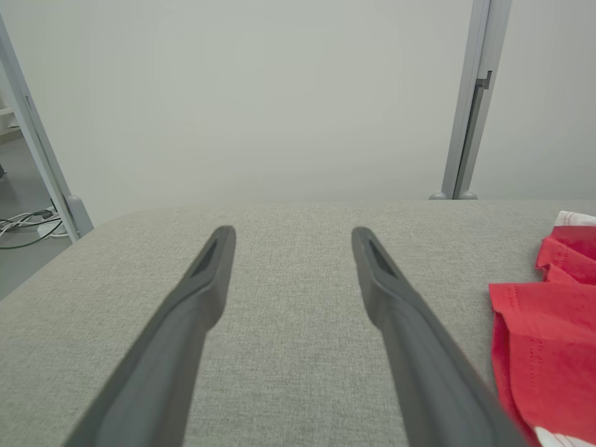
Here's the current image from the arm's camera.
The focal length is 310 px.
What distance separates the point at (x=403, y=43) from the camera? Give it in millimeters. 563 millimeters
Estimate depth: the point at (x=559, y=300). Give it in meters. 0.205 meters
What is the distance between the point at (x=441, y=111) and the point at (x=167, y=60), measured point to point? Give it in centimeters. 58.5 centimeters
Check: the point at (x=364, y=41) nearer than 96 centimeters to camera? yes
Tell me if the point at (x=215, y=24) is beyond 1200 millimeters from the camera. no
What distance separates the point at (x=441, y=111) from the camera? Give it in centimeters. 61.7 centimeters
